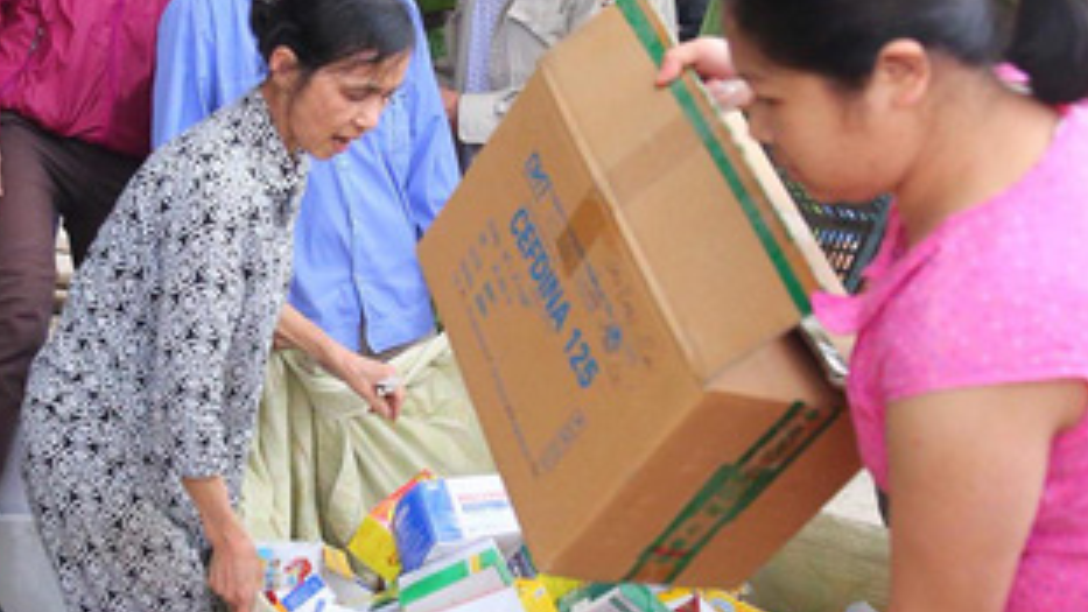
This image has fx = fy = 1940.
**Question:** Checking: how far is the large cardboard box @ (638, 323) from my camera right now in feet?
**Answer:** 5.7

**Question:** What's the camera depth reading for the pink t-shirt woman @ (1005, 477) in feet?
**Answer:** 4.8

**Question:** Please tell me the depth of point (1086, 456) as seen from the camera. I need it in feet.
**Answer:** 4.9

